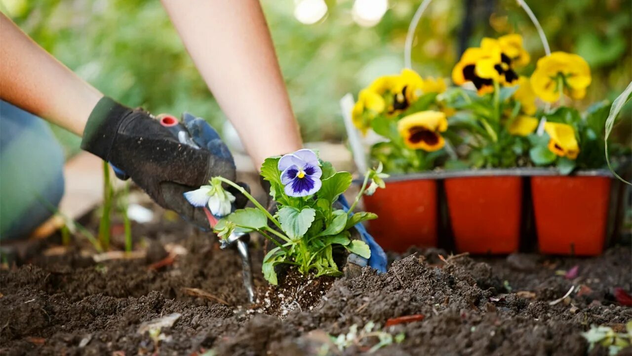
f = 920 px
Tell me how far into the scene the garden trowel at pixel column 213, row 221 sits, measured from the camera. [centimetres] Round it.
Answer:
Somewhere near 122 centimetres.
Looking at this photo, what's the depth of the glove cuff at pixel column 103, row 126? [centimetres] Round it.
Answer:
That's 123 centimetres.
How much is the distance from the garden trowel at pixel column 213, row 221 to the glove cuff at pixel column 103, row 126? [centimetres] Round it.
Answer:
It's about 19 centimetres.
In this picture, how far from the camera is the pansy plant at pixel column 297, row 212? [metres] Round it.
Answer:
It's about 1.11 metres away.
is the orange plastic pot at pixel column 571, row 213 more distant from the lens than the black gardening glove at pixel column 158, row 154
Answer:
yes
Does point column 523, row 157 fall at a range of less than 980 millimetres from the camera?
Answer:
no
